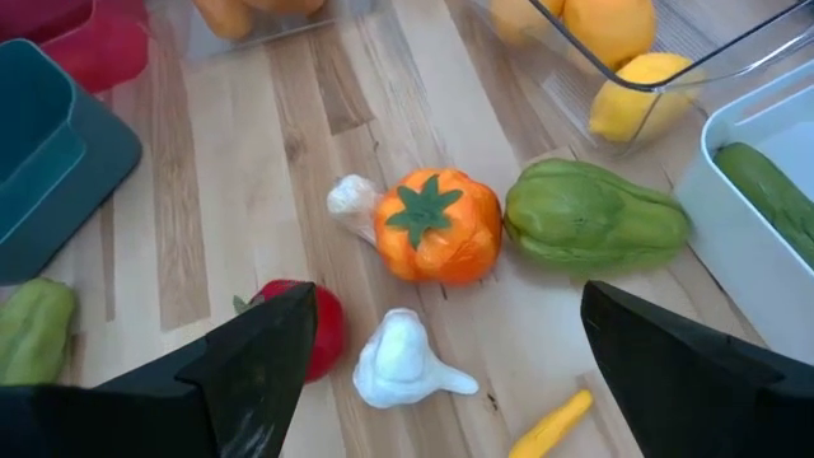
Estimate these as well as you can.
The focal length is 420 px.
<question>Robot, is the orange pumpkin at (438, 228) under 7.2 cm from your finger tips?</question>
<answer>no</answer>
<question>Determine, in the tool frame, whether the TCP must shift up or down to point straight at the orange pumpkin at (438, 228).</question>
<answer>down</answer>
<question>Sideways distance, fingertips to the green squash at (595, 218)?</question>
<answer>9.0 cm to the right</answer>
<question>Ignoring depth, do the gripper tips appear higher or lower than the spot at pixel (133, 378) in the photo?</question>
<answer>higher</answer>
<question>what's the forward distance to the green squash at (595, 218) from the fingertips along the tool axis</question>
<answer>11.9 cm</answer>
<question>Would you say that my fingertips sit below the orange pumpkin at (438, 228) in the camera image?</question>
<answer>yes</answer>
